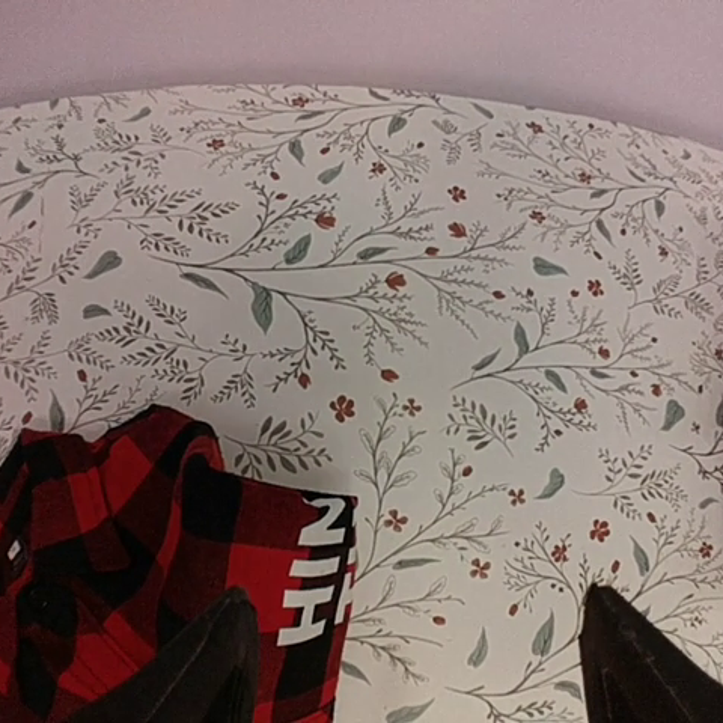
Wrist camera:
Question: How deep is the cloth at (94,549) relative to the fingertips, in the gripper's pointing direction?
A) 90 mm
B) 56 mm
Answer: A) 90 mm

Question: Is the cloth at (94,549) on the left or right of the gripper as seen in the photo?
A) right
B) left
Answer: B) left

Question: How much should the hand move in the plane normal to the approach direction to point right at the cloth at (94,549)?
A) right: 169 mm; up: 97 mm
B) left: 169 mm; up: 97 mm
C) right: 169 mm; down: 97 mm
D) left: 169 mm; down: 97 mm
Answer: D) left: 169 mm; down: 97 mm

